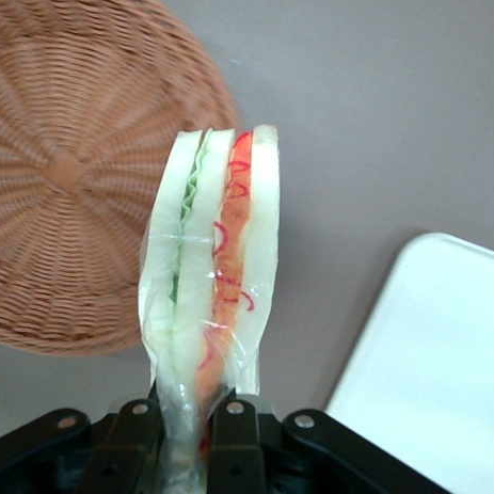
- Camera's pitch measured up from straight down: 14°
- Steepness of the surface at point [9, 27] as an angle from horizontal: 58°
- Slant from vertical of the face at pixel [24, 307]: 37°
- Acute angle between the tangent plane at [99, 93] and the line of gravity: 88°
